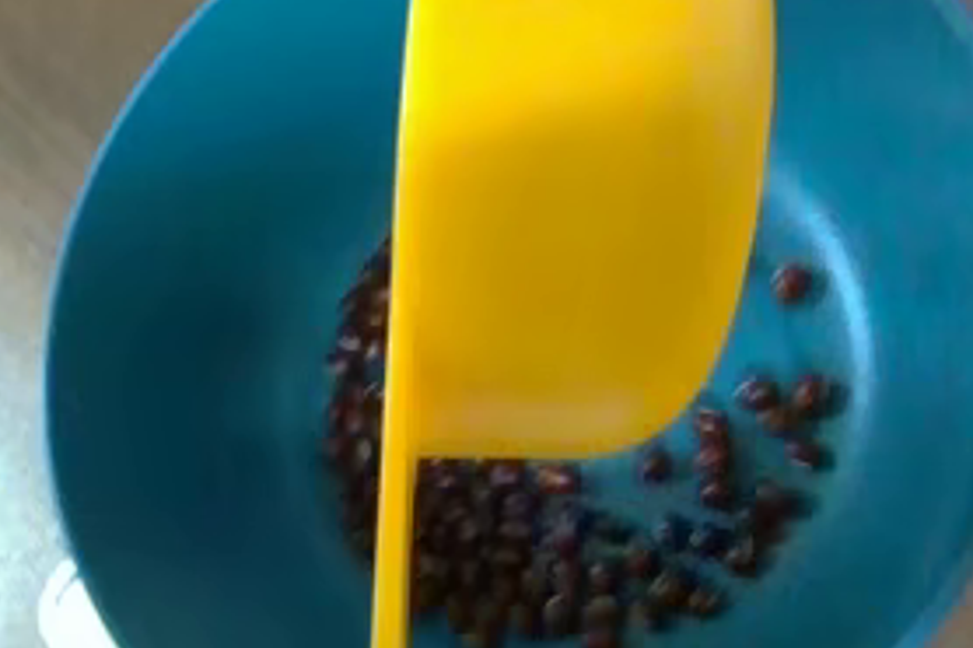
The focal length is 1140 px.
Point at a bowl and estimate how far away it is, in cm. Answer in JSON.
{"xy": [229, 222], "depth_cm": 24.5}
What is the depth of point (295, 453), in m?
0.252
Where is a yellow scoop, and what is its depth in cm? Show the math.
Position in the image: (586, 47)
Edges: (395, 265), (737, 292)
Size in pixels = √((737 − 395)² + (292 − 265)²) = 343 px
True size ≈ 3.1 cm
Depth = focal length × true size / size in pixels = 1140 × 3.1 / 343 = 10.3 cm
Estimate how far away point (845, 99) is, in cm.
20.1
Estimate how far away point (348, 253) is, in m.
0.265
